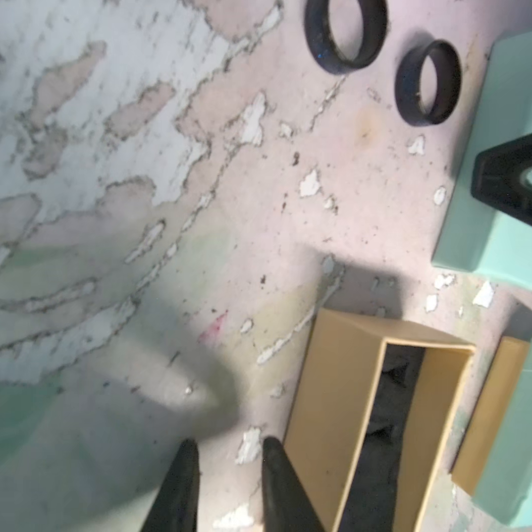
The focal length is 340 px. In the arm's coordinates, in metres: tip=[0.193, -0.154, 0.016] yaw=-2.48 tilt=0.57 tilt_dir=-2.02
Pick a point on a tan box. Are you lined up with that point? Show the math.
Tan box: at (323, 398)
Where the gripper would land: (223, 433)
Gap right in the image: about 0.027 m
Gap up in the image: about 0.009 m
Image right, in the arm's axes = (cos(yaw), sin(yaw)) = (cos(-2.48), sin(-2.48)) = (-0.789, -0.614)
Image up, in the arm's axes = (-sin(yaw), cos(yaw)) = (0.614, -0.789)
Move = gap right * image right + gap up * image up = 0.027 * (-0.789, -0.614) + 0.009 * (0.614, -0.789) = (-0.016, -0.024) m
Goal = tip + move = (0.193, -0.154) + (-0.016, -0.024) = (0.177, -0.178) m
Distance to move = sqrt((-0.016)^2 + (-0.024)^2) = 0.029 m
Lined up (within 0.02 m)? 0.029 >= 0.02, so no
